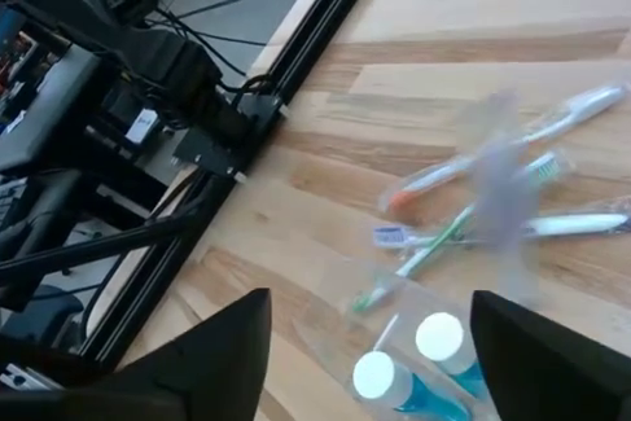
Reply with right or left: which side of the toothbrush at (546, 169) is the white cap at (381, 377) on in the image? left
The white cap at (381, 377) stays put while the toothbrush at (546, 169) is moved to it. Is that move closer to the camera or farther from the camera? closer
For the white cap at (381, 377) to reach the toothbrush at (546, 169), which vertical direction in the image does it need to move? up
